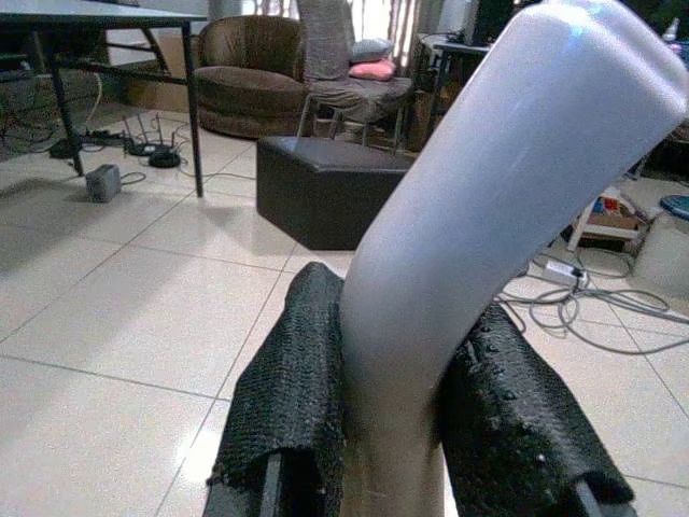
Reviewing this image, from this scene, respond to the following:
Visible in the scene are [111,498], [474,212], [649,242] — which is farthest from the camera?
[649,242]

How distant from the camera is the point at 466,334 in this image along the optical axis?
6.6 cm

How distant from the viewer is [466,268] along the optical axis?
0.061 meters

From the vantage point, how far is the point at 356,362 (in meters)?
0.071

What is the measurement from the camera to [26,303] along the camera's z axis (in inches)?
41.03

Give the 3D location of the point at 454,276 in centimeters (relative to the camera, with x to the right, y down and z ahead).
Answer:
(1.6, 0.3, 6.2)

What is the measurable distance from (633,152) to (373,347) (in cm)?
4.7

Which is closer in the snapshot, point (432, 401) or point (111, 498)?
point (432, 401)

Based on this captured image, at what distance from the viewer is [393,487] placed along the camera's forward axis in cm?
8.0

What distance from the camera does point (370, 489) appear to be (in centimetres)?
8.2

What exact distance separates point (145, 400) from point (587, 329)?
1.093m

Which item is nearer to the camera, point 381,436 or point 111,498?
point 381,436

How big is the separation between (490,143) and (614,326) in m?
1.350

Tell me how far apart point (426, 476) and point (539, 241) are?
0.049 meters

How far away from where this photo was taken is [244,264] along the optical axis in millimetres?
1280

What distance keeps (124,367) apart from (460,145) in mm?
995

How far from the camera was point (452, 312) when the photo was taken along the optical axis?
0.063 m

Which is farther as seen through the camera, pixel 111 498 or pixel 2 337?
pixel 2 337

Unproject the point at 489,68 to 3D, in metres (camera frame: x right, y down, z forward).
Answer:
(0.021, -0.027, 0.064)

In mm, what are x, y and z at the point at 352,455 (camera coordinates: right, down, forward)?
(1, 37, 80)

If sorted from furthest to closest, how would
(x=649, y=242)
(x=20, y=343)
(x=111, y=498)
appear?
(x=649, y=242)
(x=20, y=343)
(x=111, y=498)

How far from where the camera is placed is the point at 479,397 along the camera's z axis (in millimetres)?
61

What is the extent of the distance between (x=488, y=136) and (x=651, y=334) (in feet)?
4.570
